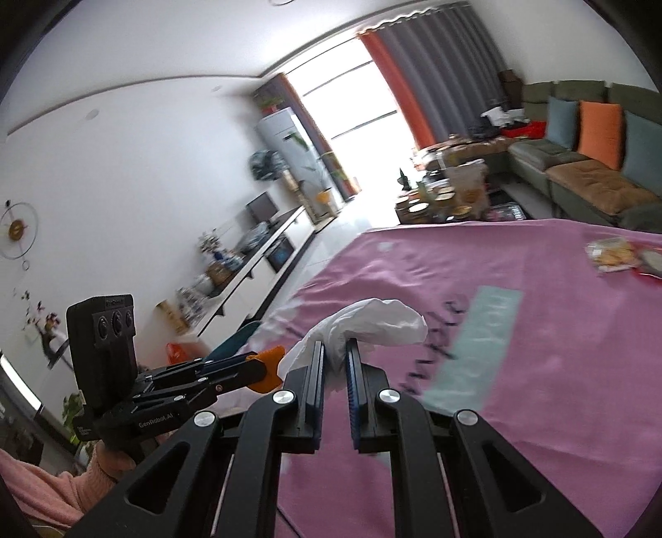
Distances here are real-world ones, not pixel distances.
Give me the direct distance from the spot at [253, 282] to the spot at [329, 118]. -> Roughly 2.90 m
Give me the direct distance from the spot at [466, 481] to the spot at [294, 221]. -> Roughly 3.05 m
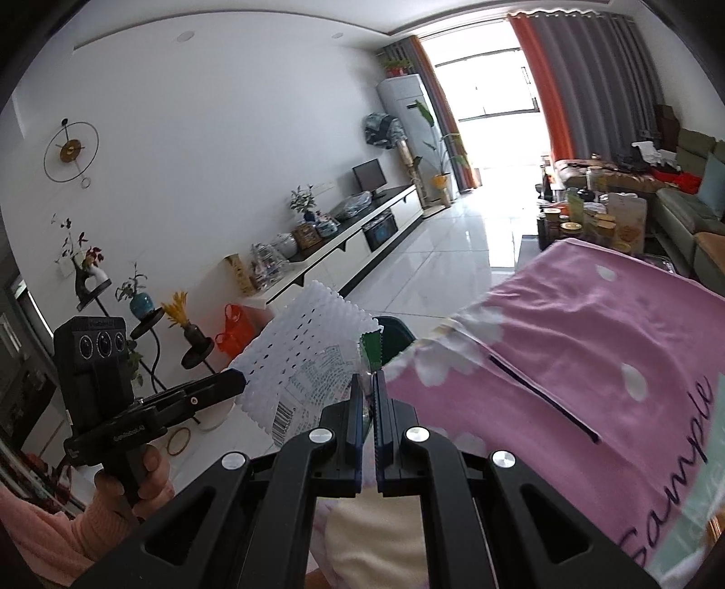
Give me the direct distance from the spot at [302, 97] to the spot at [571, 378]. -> Roughly 2.98 m
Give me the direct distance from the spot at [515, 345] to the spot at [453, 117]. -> Roughly 3.81 m
